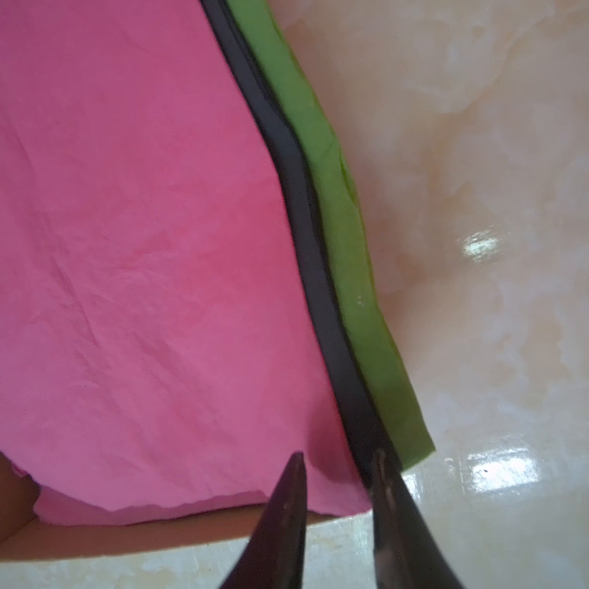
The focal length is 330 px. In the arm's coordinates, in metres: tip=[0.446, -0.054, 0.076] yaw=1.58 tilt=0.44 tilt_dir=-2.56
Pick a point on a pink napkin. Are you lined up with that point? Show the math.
Pink napkin: at (69, 174)
Where the gripper would land: (336, 472)
Gap right in the image ≈ -0.100 m
Gap up in the image ≈ 0.084 m
Image right, in the arm's axes = (cos(yaw), sin(yaw)) = (cos(1.58), sin(1.58)) = (-0.009, 1.000)
Image up, in the arm's axes = (-sin(yaw), cos(yaw)) = (-1.000, -0.009)
Move = gap right * image right + gap up * image up = -0.100 * (-0.009, 1.000) + 0.084 * (-1.000, -0.009) = (-0.083, -0.101) m
New position = tip + move = (0.446, -0.054) + (-0.083, -0.101) = (0.363, -0.155) m
Length of the move = sqrt((-0.083)^2 + (-0.101)^2) = 0.131 m
Lined up (within 0.02 m)? 0.131 >= 0.02, so no
